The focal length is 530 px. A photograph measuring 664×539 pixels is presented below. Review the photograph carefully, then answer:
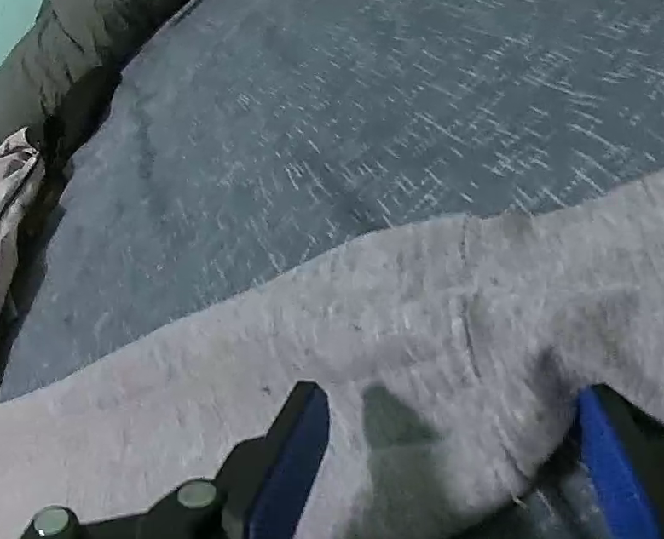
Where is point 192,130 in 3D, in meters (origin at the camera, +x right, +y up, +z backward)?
(-0.119, 0.111, -0.413)

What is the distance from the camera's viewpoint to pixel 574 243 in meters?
0.128

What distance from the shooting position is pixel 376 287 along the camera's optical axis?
0.160 m

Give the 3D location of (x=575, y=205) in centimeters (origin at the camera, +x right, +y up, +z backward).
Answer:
(7.4, 2.0, -14.8)

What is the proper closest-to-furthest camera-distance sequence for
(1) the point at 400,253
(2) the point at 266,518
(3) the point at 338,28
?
(2) the point at 266,518 → (1) the point at 400,253 → (3) the point at 338,28

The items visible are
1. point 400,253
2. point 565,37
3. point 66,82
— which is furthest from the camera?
point 66,82

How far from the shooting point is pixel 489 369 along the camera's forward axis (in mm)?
126

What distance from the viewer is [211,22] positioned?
557mm

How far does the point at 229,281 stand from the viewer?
0.262m

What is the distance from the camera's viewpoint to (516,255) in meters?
0.136

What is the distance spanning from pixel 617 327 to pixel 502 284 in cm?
3.4

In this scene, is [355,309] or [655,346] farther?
[355,309]

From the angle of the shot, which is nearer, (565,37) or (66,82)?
(565,37)

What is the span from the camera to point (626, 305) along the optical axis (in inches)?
4.27

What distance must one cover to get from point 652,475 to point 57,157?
0.752 meters

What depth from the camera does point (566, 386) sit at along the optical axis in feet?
0.365

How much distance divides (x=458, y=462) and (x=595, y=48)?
0.530 ft

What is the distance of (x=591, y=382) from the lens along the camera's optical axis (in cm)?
10.8

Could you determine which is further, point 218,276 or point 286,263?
point 218,276

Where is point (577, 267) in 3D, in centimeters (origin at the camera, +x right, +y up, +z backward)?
(6.2, 0.0, -12.2)

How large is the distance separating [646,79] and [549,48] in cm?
5.1

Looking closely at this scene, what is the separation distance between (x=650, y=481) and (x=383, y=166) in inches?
6.96

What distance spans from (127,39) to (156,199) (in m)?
0.455
